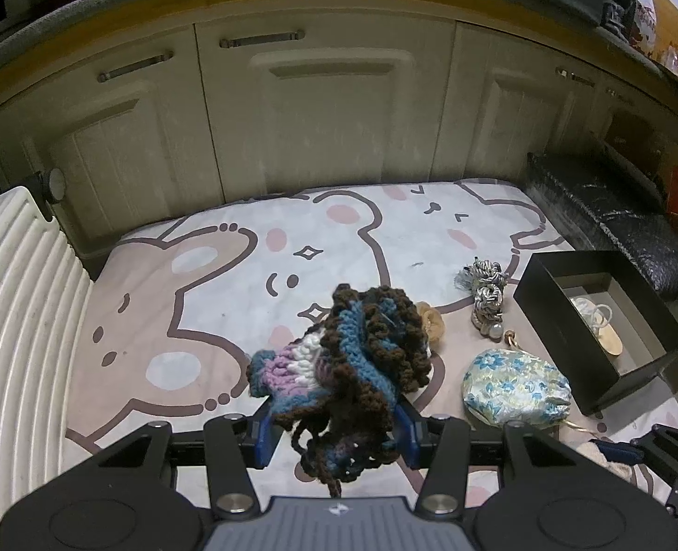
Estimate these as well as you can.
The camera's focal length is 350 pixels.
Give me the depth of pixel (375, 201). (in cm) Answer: about 52.4 centimeters
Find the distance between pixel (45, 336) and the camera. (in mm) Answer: about 289 millimeters
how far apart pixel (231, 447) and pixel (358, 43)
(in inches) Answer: about 18.9 inches
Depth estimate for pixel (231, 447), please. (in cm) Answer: about 7.9 centimeters
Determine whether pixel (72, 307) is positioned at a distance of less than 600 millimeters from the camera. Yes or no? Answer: yes
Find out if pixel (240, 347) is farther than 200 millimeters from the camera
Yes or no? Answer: yes
